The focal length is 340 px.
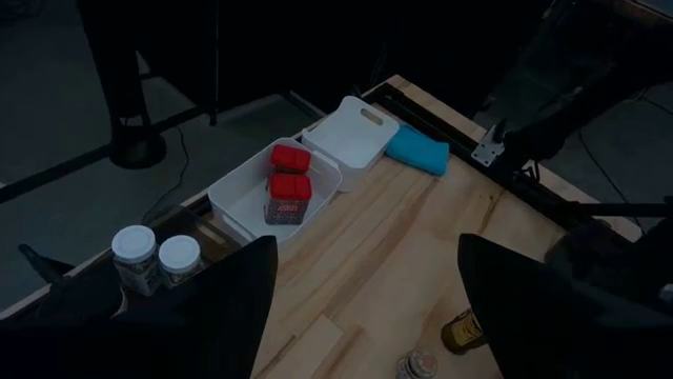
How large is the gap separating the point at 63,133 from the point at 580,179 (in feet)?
10.402

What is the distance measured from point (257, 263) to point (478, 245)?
61 mm

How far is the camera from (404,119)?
88.5 cm

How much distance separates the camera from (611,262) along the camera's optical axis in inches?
19.27

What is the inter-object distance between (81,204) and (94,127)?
0.466 metres

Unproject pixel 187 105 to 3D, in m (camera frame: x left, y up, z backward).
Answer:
(0.838, 0.480, -1.881)

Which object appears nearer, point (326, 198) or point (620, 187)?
point (326, 198)

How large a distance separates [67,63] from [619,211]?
8.196ft

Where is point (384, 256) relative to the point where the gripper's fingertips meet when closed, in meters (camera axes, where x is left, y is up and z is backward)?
(-0.071, -0.095, -0.498)

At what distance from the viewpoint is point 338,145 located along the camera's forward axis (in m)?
0.670

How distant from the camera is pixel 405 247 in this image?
2.073 feet

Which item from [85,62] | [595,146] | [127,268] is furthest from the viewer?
[595,146]

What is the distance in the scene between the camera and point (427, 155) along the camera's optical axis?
78.8 centimetres

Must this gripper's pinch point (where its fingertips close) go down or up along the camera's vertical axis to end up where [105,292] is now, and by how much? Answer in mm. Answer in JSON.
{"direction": "down", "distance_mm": 88}

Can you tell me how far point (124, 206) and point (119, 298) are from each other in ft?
4.059

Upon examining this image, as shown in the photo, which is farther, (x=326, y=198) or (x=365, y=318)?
(x=326, y=198)

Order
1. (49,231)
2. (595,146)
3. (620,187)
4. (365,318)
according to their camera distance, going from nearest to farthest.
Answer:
(365,318)
(49,231)
(620,187)
(595,146)

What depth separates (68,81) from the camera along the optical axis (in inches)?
69.91

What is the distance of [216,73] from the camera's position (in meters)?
1.675

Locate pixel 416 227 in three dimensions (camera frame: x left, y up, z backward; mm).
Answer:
(-153, -70, -669)

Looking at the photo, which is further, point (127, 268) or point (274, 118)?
point (274, 118)

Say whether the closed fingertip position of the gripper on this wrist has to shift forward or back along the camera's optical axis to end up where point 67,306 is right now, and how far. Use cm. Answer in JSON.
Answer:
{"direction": "forward", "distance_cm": 26.6}

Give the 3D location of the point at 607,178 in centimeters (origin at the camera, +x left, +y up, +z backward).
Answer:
(-202.4, 10.5, -253.9)

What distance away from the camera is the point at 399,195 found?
71.4cm

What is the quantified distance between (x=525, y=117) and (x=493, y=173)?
7.664 ft

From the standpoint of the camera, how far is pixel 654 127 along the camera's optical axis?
335.7cm

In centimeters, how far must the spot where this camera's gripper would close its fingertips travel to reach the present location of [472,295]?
3.3
